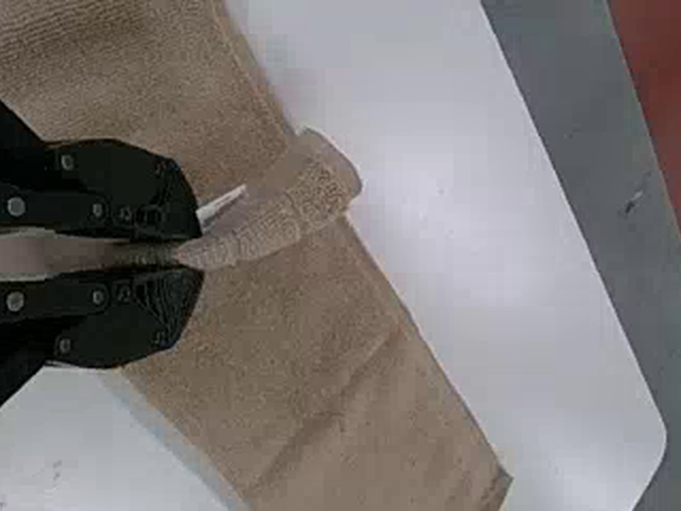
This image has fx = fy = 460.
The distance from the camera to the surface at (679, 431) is 81.9 inches.
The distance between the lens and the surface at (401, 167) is 13.4 inches.
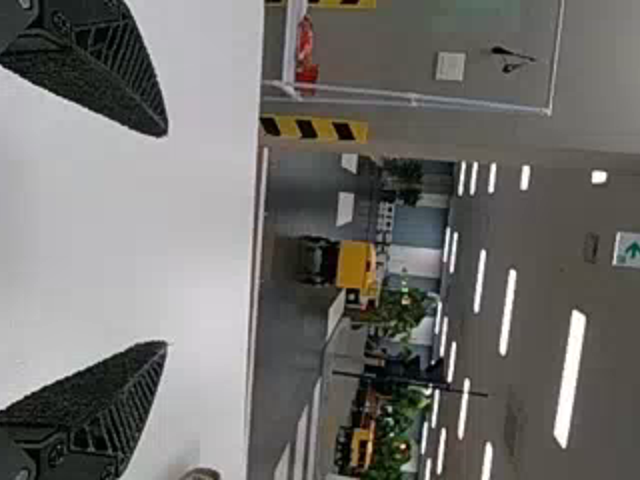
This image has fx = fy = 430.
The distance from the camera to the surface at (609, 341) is 130.0 inches.
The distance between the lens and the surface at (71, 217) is 11.5 inches.
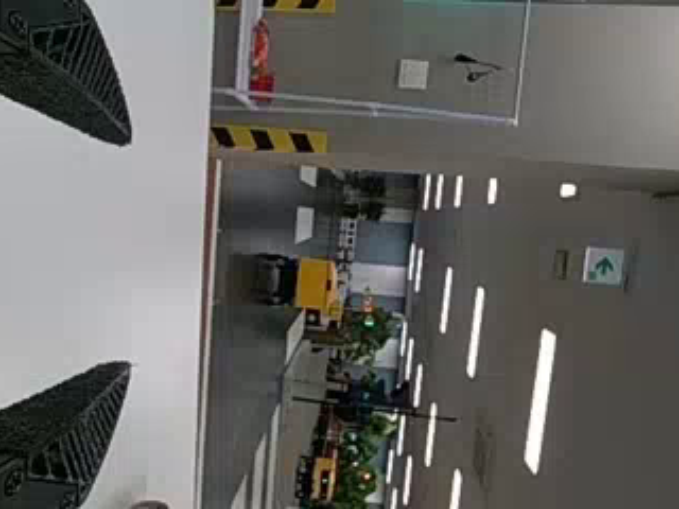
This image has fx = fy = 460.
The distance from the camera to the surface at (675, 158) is 80.1 inches.
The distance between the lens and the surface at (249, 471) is 195.6 inches.
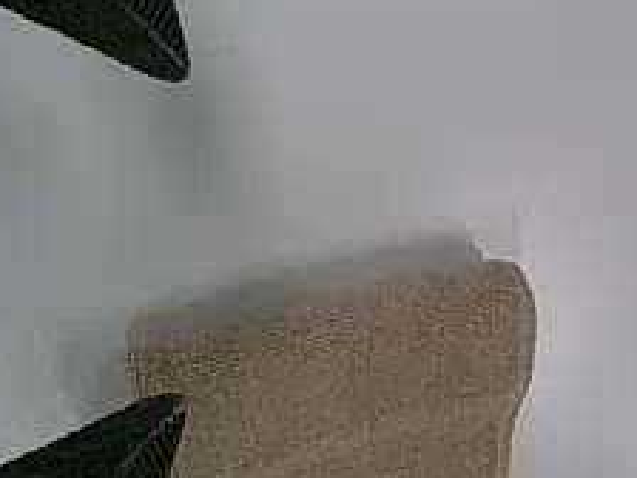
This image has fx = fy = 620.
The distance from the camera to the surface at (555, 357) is 13.2 inches.
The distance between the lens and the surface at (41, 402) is 9.7 inches.
